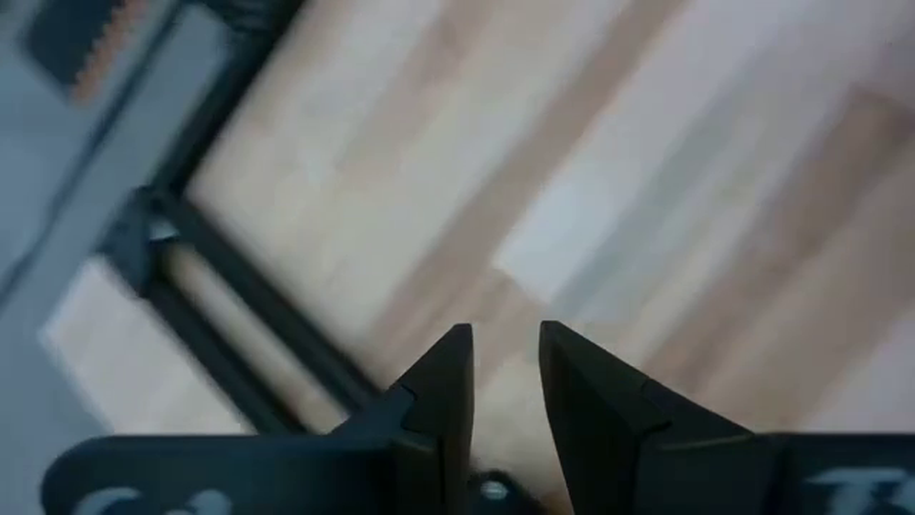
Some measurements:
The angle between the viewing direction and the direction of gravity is 19°.
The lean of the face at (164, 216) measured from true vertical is 87°.
